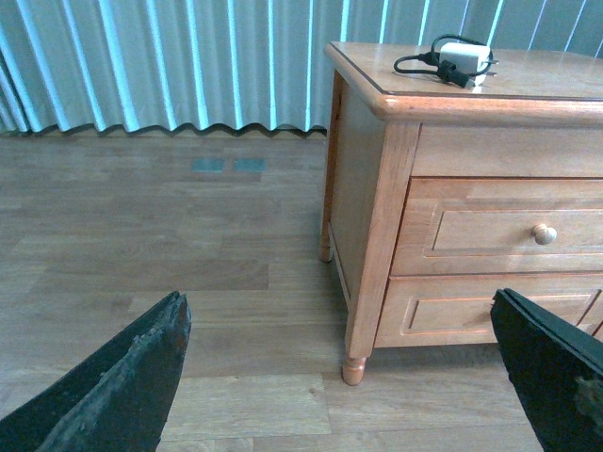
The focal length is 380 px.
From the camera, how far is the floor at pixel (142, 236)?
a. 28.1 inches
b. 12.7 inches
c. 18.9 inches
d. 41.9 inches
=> d
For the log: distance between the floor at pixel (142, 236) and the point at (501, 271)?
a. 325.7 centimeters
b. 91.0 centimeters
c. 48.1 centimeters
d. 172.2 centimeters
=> b
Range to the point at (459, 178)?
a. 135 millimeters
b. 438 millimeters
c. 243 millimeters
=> b
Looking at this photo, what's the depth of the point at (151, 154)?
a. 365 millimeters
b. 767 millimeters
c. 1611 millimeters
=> c
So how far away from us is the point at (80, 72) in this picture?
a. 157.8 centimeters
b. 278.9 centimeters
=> a
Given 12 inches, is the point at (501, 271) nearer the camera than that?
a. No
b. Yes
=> a
